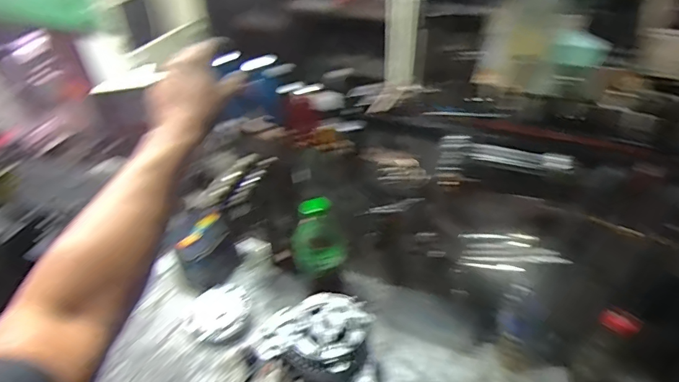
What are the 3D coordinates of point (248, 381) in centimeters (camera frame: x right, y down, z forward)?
(-15.4, 32.2, 74.7)

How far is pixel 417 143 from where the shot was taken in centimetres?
65.1

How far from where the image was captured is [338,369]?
0.65 m

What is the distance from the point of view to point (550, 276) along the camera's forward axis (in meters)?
0.68

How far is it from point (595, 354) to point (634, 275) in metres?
0.16

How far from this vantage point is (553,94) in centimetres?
53.6

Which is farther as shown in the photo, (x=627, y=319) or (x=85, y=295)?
(x=627, y=319)

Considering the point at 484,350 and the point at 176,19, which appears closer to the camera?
the point at 484,350

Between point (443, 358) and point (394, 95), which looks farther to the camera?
point (443, 358)

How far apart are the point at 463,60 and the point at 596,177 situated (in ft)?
0.75

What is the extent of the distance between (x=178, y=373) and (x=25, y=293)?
0.44 m

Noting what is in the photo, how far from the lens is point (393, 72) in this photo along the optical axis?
63.1 cm

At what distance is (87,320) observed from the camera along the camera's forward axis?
401 mm

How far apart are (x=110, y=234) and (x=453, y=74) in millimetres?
444

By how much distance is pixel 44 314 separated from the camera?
0.38 m

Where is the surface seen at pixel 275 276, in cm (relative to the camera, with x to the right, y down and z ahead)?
(-13.5, 18.1, 93.1)

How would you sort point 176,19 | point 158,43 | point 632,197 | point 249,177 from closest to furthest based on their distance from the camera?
point 632,197 → point 249,177 → point 158,43 → point 176,19

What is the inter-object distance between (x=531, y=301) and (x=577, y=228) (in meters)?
0.14

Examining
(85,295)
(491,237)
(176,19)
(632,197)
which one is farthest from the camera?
(176,19)

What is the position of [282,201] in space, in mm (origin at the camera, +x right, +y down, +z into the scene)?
(-107, 19, 819)

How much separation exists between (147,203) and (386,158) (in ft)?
1.09

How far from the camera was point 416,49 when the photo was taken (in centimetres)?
59.1

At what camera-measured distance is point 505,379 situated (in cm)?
75.4
